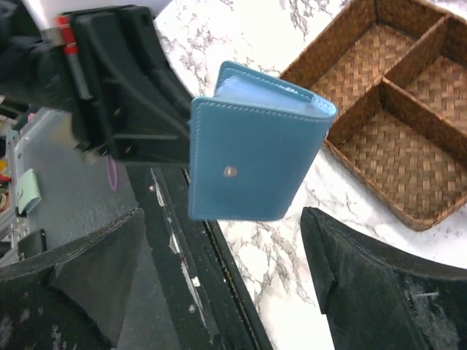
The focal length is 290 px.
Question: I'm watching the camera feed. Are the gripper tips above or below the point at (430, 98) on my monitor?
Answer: In the shot, the gripper tips are below the point at (430, 98).

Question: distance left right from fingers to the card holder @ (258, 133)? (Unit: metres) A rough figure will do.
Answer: Estimate: 0.02 m to the right.

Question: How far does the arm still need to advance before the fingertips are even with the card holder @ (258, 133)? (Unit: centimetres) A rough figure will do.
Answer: Close to 4 cm.

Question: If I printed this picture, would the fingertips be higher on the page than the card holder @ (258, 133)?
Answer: No.

